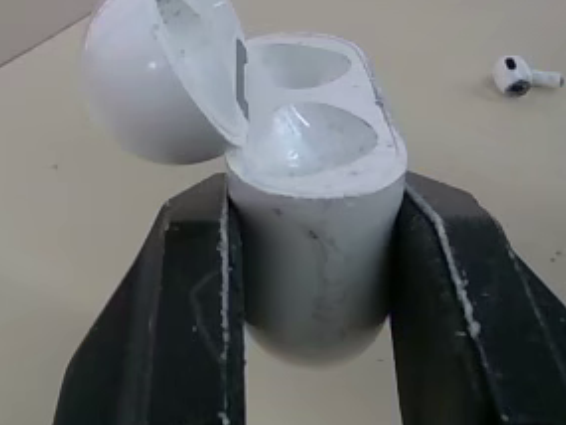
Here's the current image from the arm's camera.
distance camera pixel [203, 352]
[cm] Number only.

6.6

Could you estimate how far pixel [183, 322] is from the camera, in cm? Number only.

6.8

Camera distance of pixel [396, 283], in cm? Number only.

8.9

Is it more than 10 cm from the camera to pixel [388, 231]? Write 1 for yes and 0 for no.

0

